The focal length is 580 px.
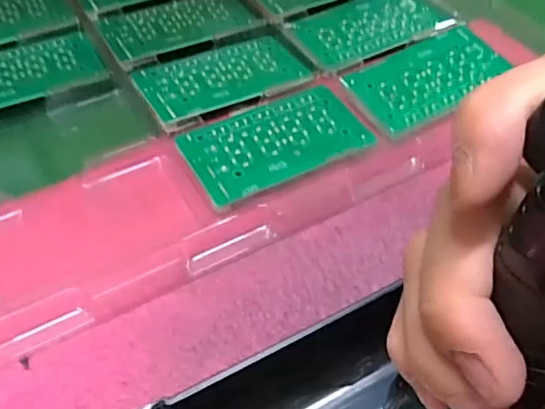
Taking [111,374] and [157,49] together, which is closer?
[111,374]

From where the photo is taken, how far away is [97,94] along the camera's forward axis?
0.38m

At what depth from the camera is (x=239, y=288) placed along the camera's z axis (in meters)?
0.29

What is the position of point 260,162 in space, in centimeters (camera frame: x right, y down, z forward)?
(-0.7, -2.4, 32.9)

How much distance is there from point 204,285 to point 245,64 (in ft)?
0.55

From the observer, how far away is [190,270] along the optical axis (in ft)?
0.96

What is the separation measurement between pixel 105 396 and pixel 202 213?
0.343ft

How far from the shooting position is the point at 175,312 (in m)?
0.28

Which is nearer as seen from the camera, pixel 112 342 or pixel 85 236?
pixel 112 342

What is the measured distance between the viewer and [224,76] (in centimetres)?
37.8

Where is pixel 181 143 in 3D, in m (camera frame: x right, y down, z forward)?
(-0.053, -0.036, 0.338)

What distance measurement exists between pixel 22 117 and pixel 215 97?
0.399 feet

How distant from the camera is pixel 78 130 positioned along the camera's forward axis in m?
0.37

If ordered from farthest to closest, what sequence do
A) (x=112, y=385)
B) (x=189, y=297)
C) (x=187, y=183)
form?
1. (x=187, y=183)
2. (x=189, y=297)
3. (x=112, y=385)

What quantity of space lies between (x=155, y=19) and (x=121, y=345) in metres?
0.25

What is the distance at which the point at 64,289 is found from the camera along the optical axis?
0.28 m

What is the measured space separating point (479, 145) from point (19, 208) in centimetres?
26.8

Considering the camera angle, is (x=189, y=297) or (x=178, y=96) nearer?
(x=189, y=297)

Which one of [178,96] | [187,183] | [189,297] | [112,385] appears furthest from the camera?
[178,96]

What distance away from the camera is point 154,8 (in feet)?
1.40

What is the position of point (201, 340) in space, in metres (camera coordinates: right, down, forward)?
(-0.033, 0.064, 0.273)

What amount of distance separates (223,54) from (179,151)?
9.8 centimetres

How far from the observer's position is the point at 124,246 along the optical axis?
301mm
